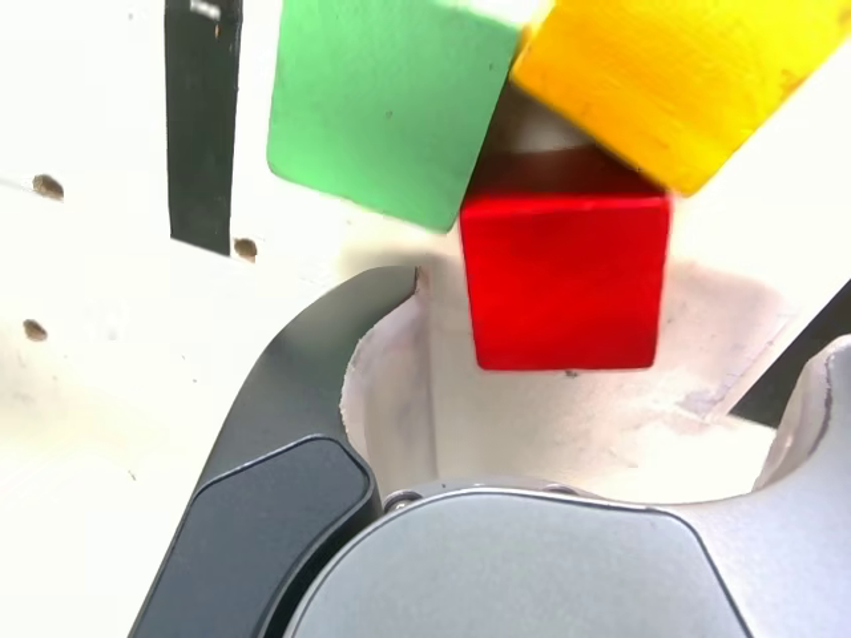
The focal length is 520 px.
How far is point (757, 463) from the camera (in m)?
0.18
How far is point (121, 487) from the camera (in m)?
0.25
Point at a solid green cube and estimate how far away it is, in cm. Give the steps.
Location: (384, 99)
Edges: (279, 59), (485, 128)
Size in pixels = √((485 - 279)² + (128 - 59)²) = 217 px
Actual size ≈ 3.9 cm
Distance = focal length × actual size / size in pixels = 520 × 3.9 / 217 = 9.3 cm
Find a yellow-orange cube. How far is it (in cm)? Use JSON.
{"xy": [665, 73], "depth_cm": 8.2}
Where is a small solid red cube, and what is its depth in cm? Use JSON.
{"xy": [567, 278], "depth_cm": 10.7}
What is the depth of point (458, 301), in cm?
16.1
